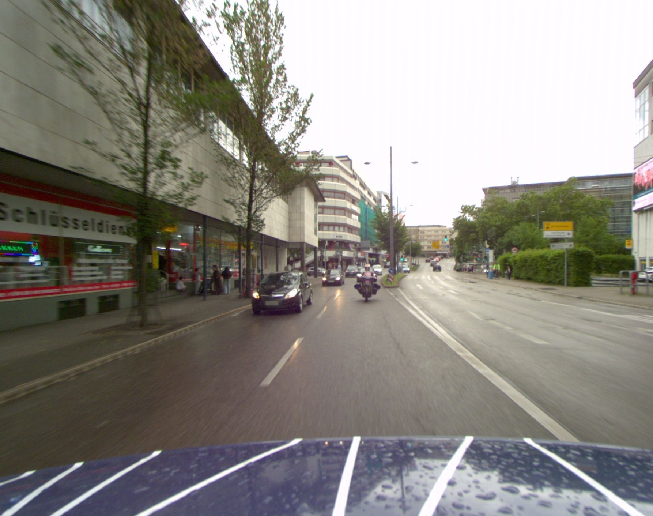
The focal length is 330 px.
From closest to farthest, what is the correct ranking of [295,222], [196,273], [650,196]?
[196,273] < [295,222] < [650,196]

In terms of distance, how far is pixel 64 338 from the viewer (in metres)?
8.22

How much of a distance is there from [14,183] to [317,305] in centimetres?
1001

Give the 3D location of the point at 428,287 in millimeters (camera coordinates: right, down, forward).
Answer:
(8194, 2372, 25432)

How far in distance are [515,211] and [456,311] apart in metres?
63.4

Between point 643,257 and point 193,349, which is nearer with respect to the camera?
point 193,349

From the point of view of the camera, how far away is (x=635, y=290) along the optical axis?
16.1 m

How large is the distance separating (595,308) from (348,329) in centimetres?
1270

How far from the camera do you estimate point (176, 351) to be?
728 cm

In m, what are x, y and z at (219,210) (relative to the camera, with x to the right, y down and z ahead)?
(-4.91, -2.19, 16.39)

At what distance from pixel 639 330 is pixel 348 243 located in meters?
69.5

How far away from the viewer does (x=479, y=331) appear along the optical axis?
27.5ft

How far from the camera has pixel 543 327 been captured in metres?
9.16

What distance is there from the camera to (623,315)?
1181cm

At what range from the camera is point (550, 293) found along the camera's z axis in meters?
20.8

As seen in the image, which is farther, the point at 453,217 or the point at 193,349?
the point at 453,217

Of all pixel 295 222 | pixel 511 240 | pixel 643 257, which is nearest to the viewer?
pixel 295 222

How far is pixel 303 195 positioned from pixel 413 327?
25155 mm

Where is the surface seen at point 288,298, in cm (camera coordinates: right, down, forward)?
(-120, 138, 1139)

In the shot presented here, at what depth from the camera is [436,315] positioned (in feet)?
36.7

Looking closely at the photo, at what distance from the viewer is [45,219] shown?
966cm

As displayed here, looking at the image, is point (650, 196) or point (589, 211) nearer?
point (650, 196)

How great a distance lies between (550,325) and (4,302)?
14.3 meters
